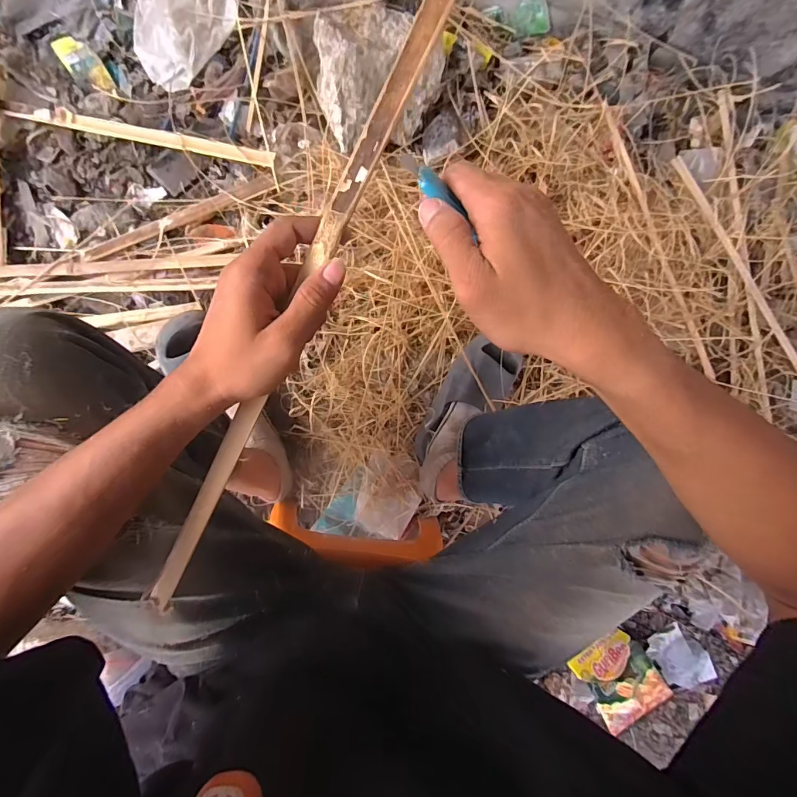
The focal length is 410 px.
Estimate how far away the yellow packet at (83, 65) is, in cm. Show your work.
Opposite edges: (65, 36), (111, 95)
Actual size ≈ 12.7 cm
Size in the image = sqrt((111 - 65)^2 + (95 - 36)^2) = 75 px
Distance = focal length * actual size / size in the image = 410 * 12.7 / 75 = 69.4 cm
